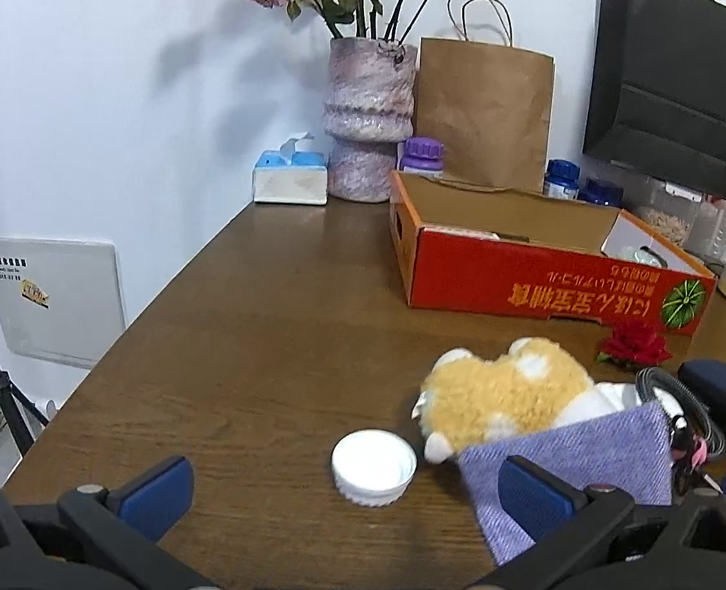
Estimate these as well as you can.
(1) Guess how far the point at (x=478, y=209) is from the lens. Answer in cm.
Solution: Around 60.3 cm
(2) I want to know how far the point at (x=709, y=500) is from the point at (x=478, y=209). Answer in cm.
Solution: Around 55.5 cm
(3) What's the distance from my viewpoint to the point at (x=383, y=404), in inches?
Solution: Around 11.6 in
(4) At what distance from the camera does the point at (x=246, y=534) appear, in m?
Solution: Around 0.196 m
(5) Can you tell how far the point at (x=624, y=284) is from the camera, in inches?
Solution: Around 15.8 in
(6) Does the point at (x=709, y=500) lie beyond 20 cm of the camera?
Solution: No
